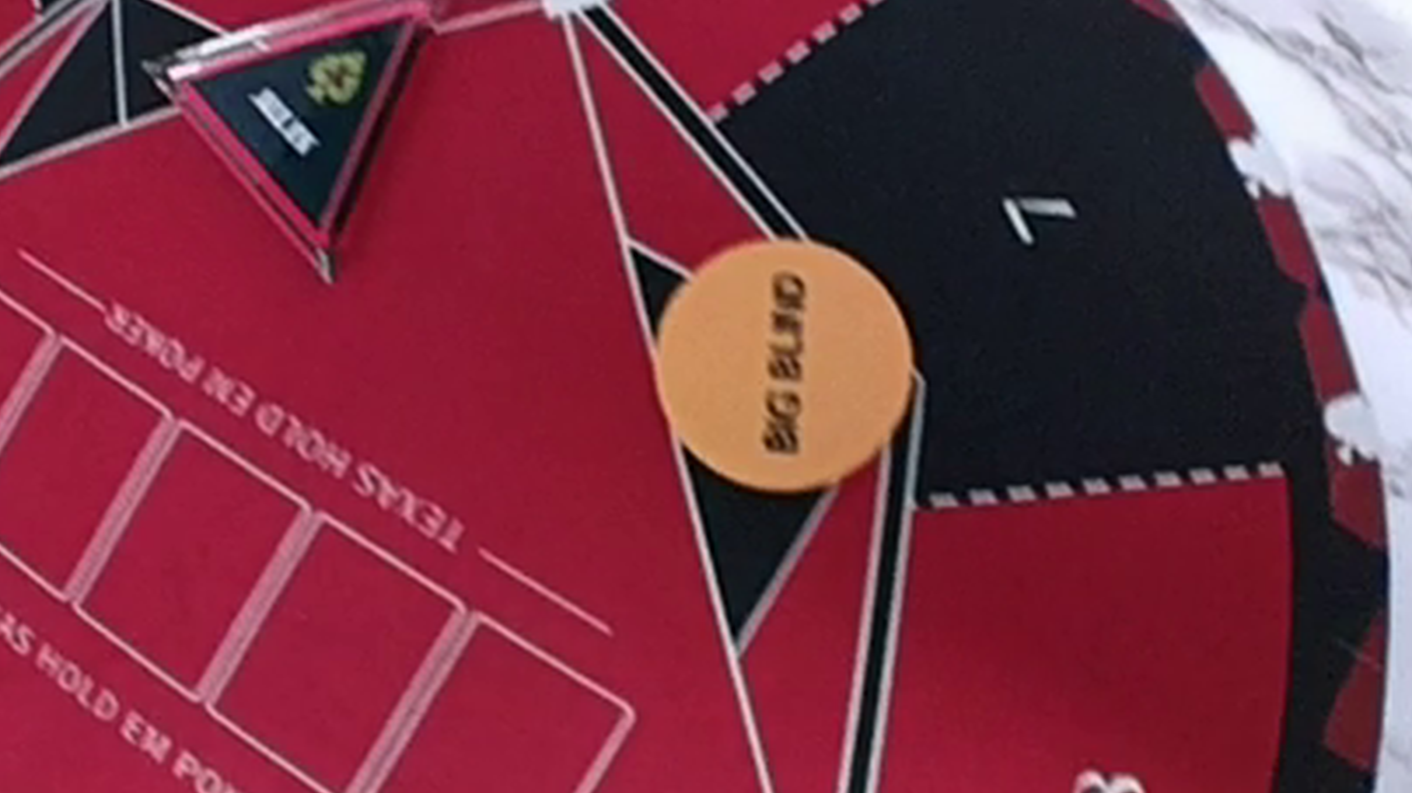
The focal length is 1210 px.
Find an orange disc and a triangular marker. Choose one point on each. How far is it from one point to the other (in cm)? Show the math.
Orange disc: at (784, 351), depth ≈ 22.8 cm
Triangular marker: at (288, 99), depth ≈ 23.9 cm
Offset in the image plane ≈ 11.8 cm
Depth offset = 23.9 - 22.8 = 1.1 cm
Total distance = sqrt(offset in the image plane^2 + depth offset^2) = sqrt(11.8^2 + 1.1^2) = 11.9 cm
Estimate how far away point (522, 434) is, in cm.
23.0
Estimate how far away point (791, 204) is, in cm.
23.7
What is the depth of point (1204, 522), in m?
0.22
